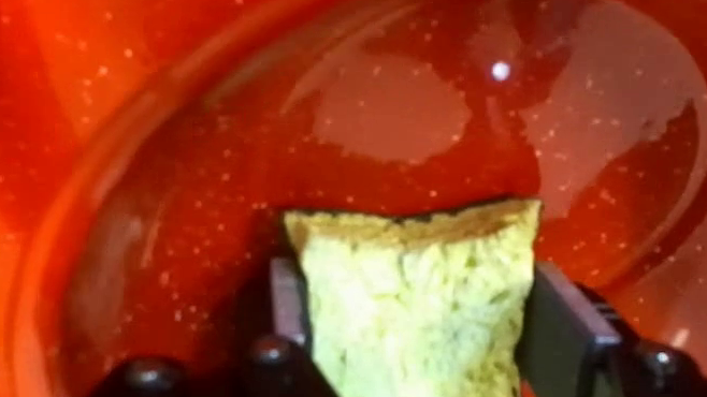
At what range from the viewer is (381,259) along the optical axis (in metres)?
0.153

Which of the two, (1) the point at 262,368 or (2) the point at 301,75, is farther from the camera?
(2) the point at 301,75

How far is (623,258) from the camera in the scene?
0.180 meters

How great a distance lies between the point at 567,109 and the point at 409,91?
32 mm

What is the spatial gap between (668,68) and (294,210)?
7.6 centimetres

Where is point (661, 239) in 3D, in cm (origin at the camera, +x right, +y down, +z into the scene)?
(6.5, 0.9, 17.8)

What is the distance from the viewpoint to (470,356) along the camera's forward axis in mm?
160

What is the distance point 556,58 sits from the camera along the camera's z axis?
155 mm

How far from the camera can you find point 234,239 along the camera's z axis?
0.529ft

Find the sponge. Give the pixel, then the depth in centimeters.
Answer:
(417,348), 15.8 centimeters

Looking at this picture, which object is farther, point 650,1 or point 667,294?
point 667,294

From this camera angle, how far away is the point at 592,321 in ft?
0.472

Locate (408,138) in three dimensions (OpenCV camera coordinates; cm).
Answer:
(1.1, -1.2, 16.0)

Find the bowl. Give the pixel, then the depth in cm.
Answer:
[207,197], 15.6 cm

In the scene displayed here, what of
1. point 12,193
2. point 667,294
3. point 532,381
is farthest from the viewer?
point 667,294

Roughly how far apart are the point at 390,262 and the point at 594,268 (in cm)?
5.3

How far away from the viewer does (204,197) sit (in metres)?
0.155

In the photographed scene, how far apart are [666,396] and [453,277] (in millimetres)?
48

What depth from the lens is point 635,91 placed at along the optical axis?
0.161m
